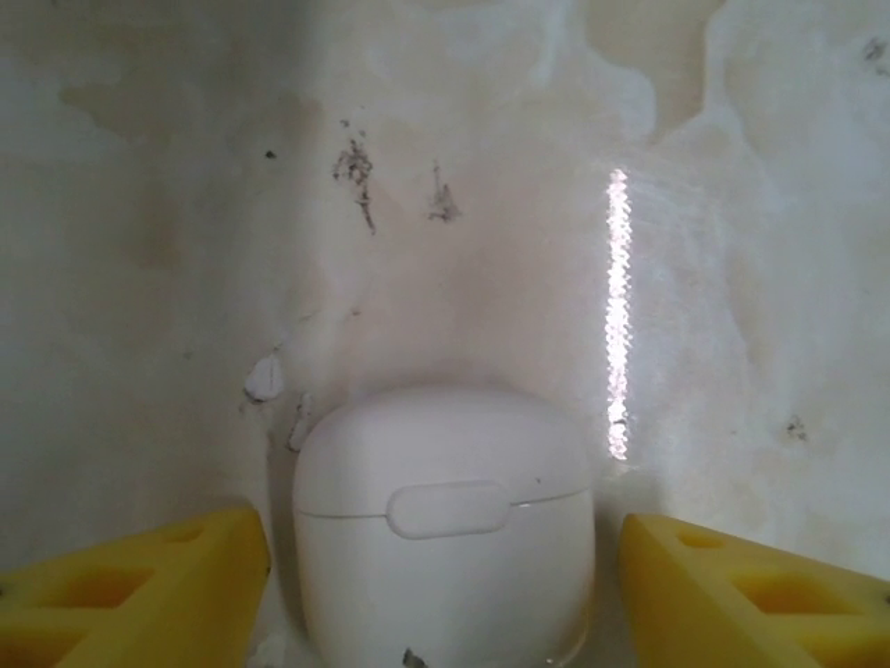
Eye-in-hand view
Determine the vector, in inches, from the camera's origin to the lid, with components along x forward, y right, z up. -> 3.0, 0.1, -0.6
